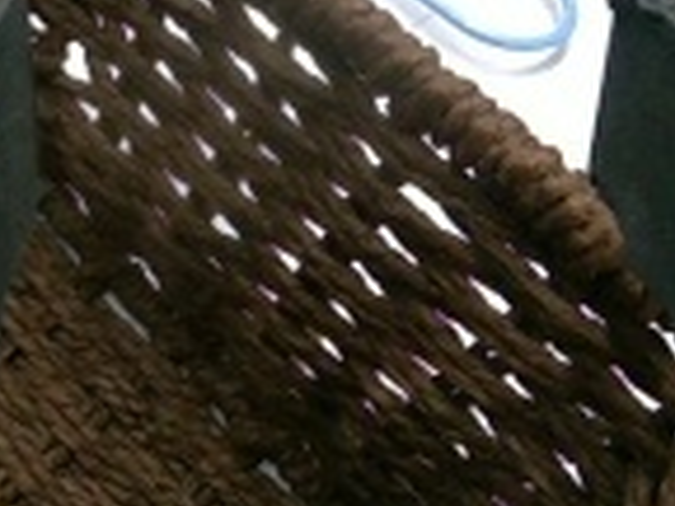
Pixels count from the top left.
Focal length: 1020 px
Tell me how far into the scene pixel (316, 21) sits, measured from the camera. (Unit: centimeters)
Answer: About 15.1 centimeters
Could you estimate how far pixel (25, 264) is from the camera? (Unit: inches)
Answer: About 9.3 inches
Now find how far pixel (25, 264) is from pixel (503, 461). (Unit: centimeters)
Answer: About 12.4 centimeters
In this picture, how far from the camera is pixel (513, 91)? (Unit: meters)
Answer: About 0.310 meters
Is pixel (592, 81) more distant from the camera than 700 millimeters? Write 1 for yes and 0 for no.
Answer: 0
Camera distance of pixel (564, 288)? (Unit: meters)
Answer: About 0.144 meters
